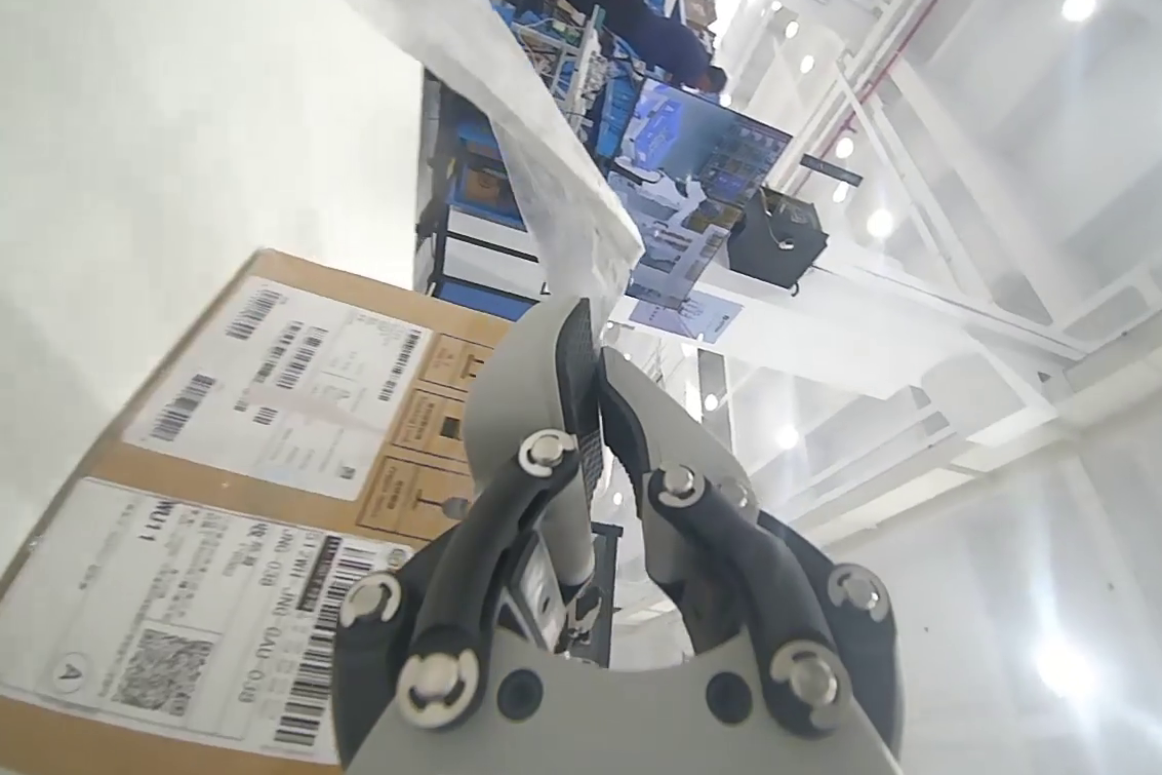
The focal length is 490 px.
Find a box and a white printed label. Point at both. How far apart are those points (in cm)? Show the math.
Box: at (289, 454), depth: about 20.5 cm
White printed label: at (289, 390), depth: about 22.0 cm
Offset across the image: about 2.8 cm
Depth offset = 22.0 - 20.5 = 1.5 cm
Straight-line distance = sqrt(offset across the image^2 + depth offset^2) = sqrt(2.8^2 + 1.5^2) = 3.2 cm
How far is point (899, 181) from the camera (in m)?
4.513
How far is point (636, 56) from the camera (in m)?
3.659
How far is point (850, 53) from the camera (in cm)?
492.0
